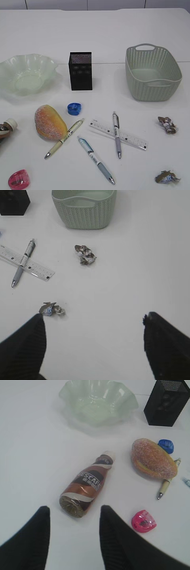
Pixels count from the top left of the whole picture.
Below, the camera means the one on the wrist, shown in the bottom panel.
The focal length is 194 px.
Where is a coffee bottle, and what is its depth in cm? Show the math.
Pixel: (88, 485)
Opposite edges: (76, 475), (101, 490)
Apparent size = √((101 - 76)² + (490 - 475)²) = 29 px
Real size ≈ 5.5 cm
Depth = focal length · real size / apparent size = 194 · 5.5 / 29 = 36.8 cm
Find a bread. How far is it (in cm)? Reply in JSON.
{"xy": [152, 457], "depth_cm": 40.9}
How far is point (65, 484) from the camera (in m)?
0.418
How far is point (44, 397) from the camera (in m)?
0.615
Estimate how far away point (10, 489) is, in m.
0.400
